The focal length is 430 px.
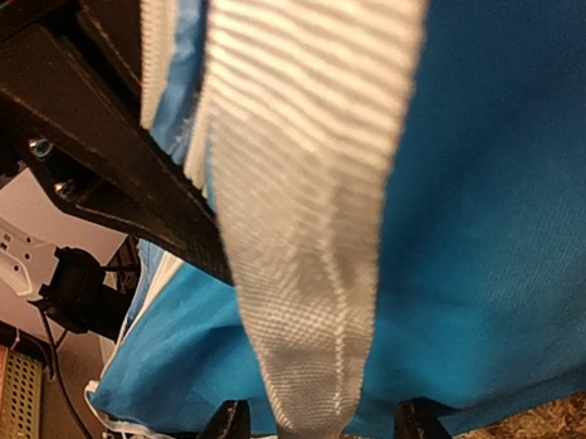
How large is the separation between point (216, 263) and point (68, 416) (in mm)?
634

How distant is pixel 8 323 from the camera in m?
0.649

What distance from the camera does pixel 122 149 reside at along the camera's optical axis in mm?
87

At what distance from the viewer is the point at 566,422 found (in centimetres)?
18.8

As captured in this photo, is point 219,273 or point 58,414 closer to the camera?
point 219,273

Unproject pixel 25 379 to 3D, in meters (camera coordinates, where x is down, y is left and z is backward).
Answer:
(0.288, 0.482, -0.640)

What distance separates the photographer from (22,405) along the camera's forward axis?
1.967 feet

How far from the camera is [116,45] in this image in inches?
3.59

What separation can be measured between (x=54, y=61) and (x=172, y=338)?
0.097m

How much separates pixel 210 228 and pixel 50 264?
1.376 feet

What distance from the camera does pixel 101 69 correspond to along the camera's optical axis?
97 millimetres

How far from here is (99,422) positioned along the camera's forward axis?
487 millimetres

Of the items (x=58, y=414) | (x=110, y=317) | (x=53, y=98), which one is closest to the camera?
(x=53, y=98)

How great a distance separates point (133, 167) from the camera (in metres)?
0.087

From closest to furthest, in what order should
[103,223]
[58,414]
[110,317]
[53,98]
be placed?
[53,98], [103,223], [110,317], [58,414]

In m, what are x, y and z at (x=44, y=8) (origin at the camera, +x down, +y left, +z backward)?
(-0.052, 0.064, -0.088)

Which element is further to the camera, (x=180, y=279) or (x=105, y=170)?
(x=180, y=279)

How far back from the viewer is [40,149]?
0.098 m

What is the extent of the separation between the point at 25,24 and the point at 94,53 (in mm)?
20

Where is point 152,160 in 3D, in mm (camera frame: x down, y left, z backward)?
(-12, 30, -89)

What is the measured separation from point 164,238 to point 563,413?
0.228m

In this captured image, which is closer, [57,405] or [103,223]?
[103,223]

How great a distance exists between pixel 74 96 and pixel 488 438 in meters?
0.260
